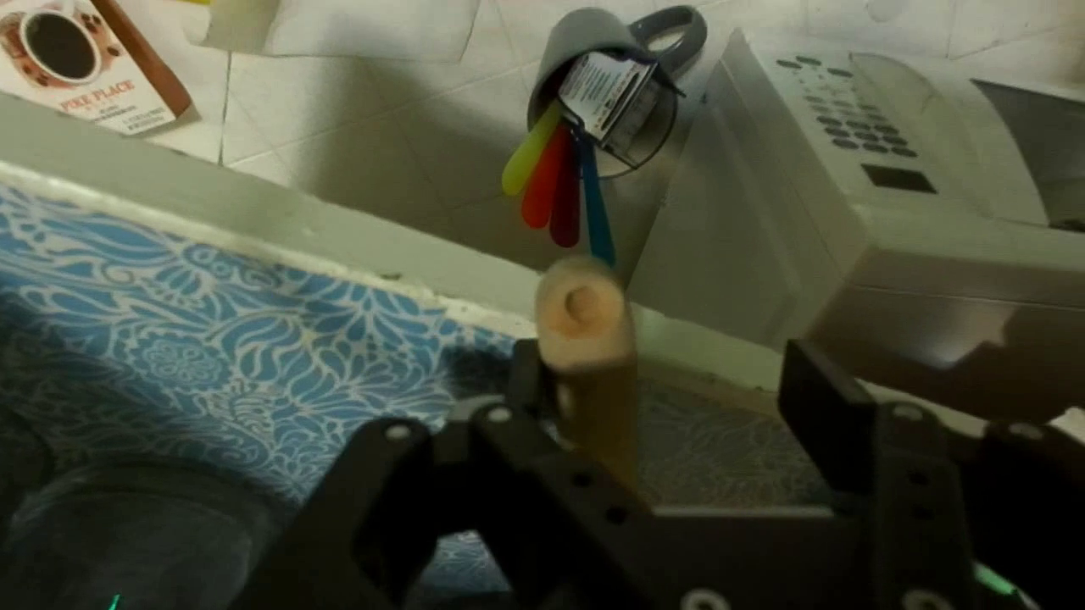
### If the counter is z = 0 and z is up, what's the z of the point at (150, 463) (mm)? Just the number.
364

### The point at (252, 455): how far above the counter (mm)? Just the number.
364

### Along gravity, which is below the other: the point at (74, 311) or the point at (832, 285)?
point at (832, 285)

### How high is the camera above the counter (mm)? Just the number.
469

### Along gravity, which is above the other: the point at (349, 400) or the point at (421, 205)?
point at (349, 400)

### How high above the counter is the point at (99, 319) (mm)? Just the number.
365

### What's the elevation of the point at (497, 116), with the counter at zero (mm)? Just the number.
0

